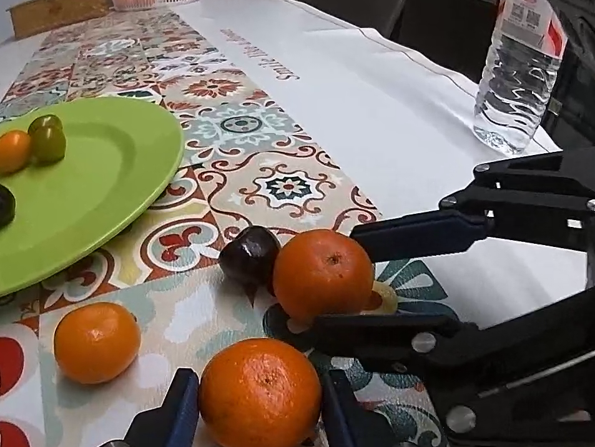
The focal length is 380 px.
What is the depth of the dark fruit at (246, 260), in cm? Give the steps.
Physical span ≈ 2.7 cm
Opposite edges: (241, 283), (256, 225)
Span in pixels = √((256 − 241)² + (283 − 225)²) = 60 px
Distance from the camera = focal length × physical span / span in pixels = 380 × 2.7 / 60 = 17.1 cm
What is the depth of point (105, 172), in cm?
22.9
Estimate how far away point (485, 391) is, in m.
0.083
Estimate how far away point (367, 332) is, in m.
0.119
